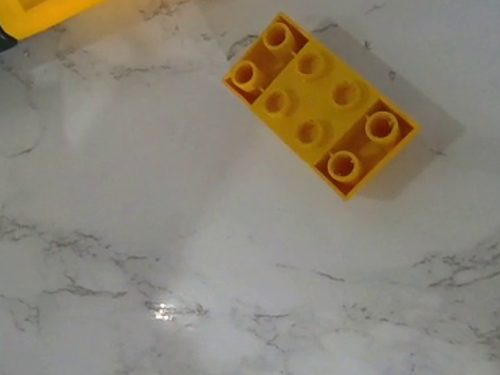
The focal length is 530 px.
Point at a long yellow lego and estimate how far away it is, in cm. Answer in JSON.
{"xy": [321, 104], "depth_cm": 17.1}
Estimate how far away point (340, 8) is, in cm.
19.1
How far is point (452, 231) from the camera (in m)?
0.169
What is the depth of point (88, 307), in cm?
23.6
